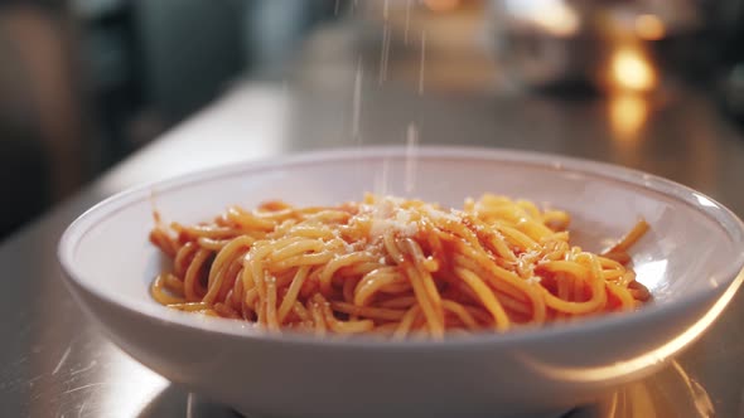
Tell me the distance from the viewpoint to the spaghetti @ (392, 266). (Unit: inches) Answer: 17.8 inches
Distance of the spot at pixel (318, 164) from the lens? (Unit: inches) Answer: 21.4 inches
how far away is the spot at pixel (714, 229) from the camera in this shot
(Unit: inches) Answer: 17.9 inches
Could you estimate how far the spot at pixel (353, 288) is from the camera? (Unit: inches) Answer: 18.0 inches
